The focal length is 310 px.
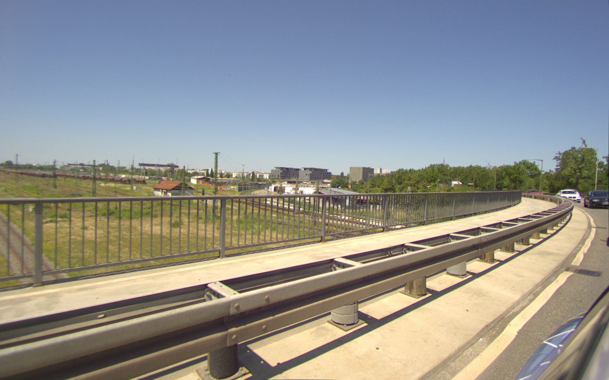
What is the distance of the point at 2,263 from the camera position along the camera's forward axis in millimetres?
32091

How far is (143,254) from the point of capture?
3731 centimetres

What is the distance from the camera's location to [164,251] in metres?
39.0

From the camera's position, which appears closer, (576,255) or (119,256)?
(576,255)

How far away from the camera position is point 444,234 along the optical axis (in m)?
8.10

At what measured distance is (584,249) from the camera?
7.44m

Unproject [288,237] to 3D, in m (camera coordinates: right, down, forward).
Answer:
(-1.99, 7.86, 50.84)

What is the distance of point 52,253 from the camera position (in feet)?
121

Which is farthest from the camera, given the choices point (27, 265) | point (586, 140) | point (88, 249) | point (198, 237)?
point (586, 140)

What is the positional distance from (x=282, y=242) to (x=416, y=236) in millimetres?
39767

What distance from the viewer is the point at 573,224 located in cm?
1165

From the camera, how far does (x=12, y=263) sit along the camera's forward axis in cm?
3303

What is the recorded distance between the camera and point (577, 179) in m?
61.2

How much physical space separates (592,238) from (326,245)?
3807 cm

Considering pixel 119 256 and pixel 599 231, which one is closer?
pixel 599 231

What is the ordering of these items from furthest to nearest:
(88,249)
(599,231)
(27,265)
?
(88,249) → (27,265) → (599,231)

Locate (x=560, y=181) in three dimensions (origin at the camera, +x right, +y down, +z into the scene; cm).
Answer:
(5517, -96, 6687)

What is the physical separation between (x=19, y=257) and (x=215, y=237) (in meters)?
22.6

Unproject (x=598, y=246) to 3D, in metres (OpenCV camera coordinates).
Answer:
(7.44, 1.44, 7.85)

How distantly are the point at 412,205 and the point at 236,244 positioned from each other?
37.5 m

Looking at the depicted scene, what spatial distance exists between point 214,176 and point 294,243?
94.1 feet

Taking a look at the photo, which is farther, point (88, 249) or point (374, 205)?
point (88, 249)

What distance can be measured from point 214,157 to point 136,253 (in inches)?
1255
